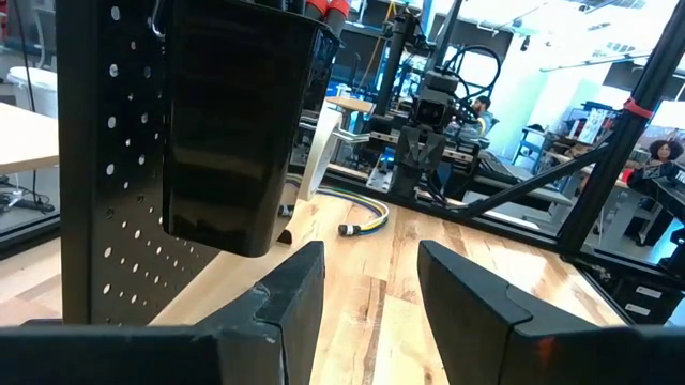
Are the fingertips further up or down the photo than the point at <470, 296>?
In the photo, the fingertips appear further up.
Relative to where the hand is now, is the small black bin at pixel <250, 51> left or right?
Left, that's it.
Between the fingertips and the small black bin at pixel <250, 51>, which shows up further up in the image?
In the image, the small black bin at pixel <250, 51> appears further up.
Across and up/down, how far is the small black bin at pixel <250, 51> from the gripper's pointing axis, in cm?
Move 5.6 centimetres left and 6.4 centimetres up.
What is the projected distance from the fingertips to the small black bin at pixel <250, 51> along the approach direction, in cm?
Around 8.2 centimetres forward.
